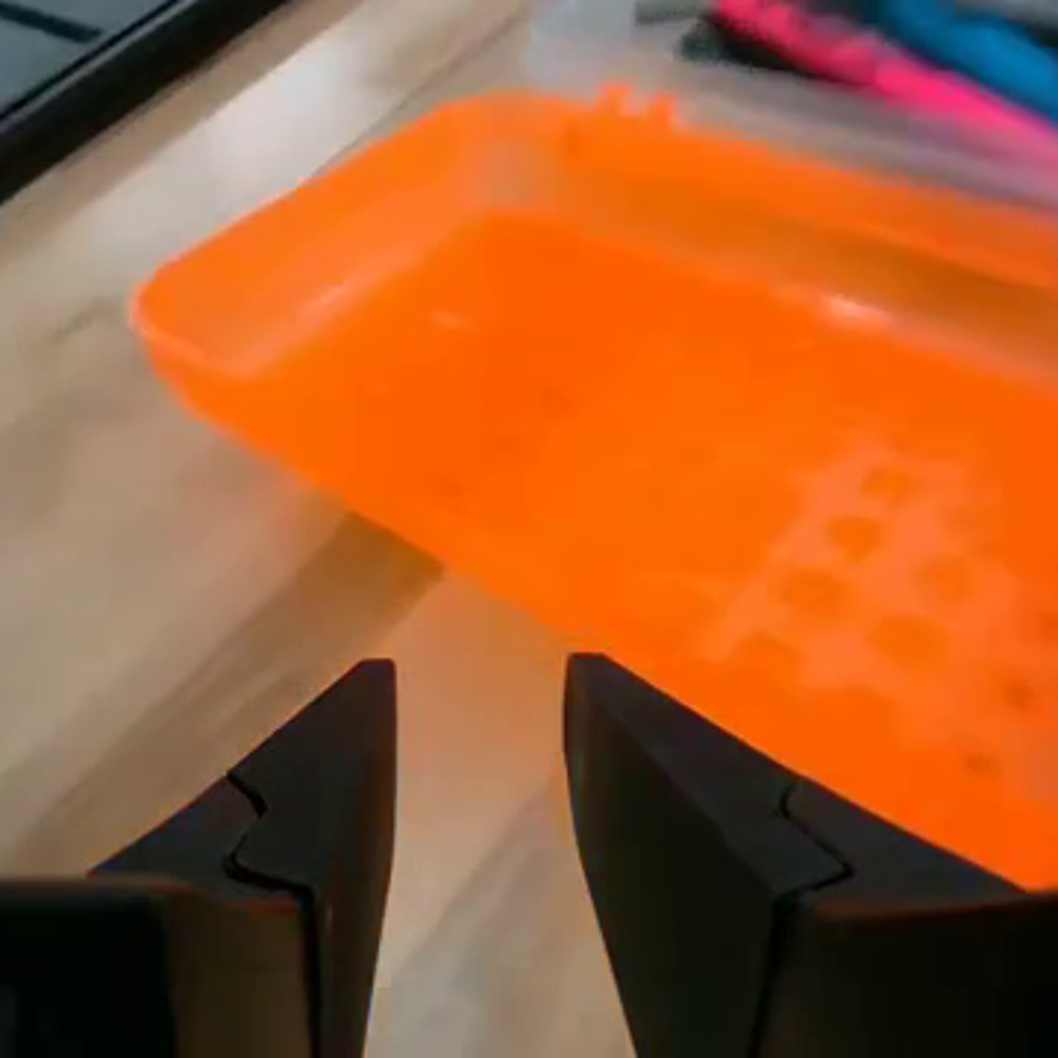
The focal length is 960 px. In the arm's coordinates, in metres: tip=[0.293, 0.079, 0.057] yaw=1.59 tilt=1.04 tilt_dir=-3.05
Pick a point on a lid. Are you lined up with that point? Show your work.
Lid: at (774, 501)
Going straight down, the gripper lands at: (514, 909)
Error right in the image ~ 0.062 m
Error up in the image ~ 0.078 m
Image right, in the arm's axes = (cos(yaw), sin(yaw)) = (cos(1.59), sin(1.59)) = (-0.019, 1.000)
Image up, in the arm's axes = (-sin(yaw), cos(yaw)) = (-1.000, -0.019)
Move = error right * image right + error up * image up = 0.062 * (-0.019, 1.000) + 0.078 * (-1.000, -0.019) = (-0.079, 0.061) m
Target = tip + move = (0.293, 0.079) + (-0.079, 0.061) = (0.214, 0.140) m
Length of the move = sqrt((-0.079)**2 + 0.061**2) = 0.100 m
Lined up (within 0.02 m)? 0.100 >= 0.02, so no
